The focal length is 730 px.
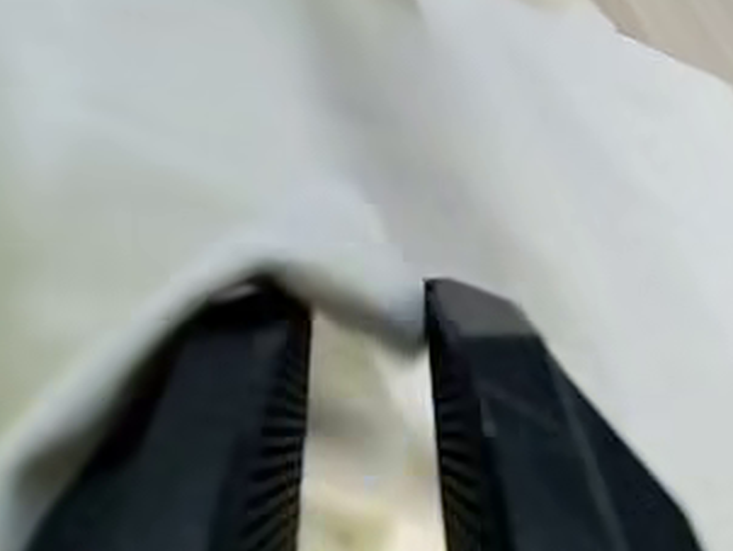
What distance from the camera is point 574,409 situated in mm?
70

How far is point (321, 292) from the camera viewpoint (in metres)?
0.08

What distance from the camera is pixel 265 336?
0.231ft

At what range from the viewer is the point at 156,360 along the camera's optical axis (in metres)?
0.07

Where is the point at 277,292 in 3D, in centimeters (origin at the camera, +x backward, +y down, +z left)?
(-7.7, 0.2, 0.9)

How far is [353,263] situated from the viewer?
8.4 centimetres

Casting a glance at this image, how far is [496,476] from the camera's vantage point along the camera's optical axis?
0.207 ft

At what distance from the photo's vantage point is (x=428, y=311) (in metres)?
0.08

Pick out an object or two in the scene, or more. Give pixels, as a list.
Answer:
- T-shirt (530, 180)

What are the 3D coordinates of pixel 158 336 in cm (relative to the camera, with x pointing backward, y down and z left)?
(-7.1, 0.6, 2.0)

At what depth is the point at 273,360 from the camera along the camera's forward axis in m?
0.07
